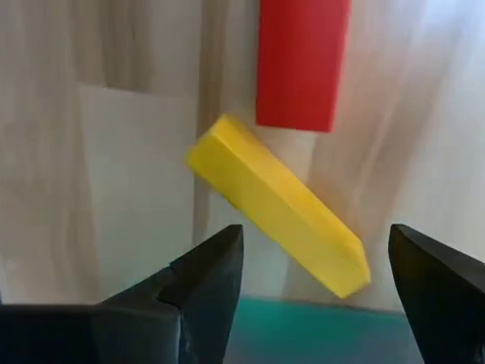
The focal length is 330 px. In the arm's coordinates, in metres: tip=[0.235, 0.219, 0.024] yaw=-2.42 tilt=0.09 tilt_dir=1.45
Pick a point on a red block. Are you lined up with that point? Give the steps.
Red block: at (302, 63)
Going straight down, the gripper lands at: (315, 238)
Offset right in the picture ~ -0.006 m
Offset up in the picture ~ 0.055 m
Picture right, in the arm's axes = (cos(yaw), sin(yaw)) = (cos(-2.42), sin(-2.42)) = (-0.751, -0.661)
Picture up, in the arm's axes = (-sin(yaw), cos(yaw)) = (0.661, -0.751)
Move = offset right * picture right + offset up * picture up = -0.006 * (-0.751, -0.661) + 0.055 * (0.661, -0.751) = (0.041, -0.037) m
Goal = tip + move = (0.235, 0.219) + (0.041, -0.037) = (0.276, 0.182) m
Distance to move = sqrt(0.041**2 + (-0.037)**2) = 0.055 m
Lined up (within 0.02 m)? 0.055 >= 0.02, so no
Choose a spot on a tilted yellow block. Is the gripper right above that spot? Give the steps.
Tilted yellow block: at (279, 205)
Going straight down, the gripper lands at: (315, 238)
Offset right in the picture ~ -0.012 m
Offset up in the picture ~ 0.012 m
Picture right, in the arm's axes = (cos(yaw), sin(yaw)) = (cos(-2.42), sin(-2.42)) = (-0.751, -0.661)
Picture up, in the arm's axes = (-sin(yaw), cos(yaw)) = (0.661, -0.751)
Move = offset right * picture right + offset up * picture up = -0.012 * (-0.751, -0.661) + 0.012 * (0.661, -0.751) = (0.017, -0.001) m
Goal = tip + move = (0.235, 0.219) + (0.017, -0.001) = (0.252, 0.218) m
Distance to move = sqrt(0.017**2 + (-0.001)**2) = 0.017 m
Lined up (within 0.02 m)? 0.017 < 0.02, so yes
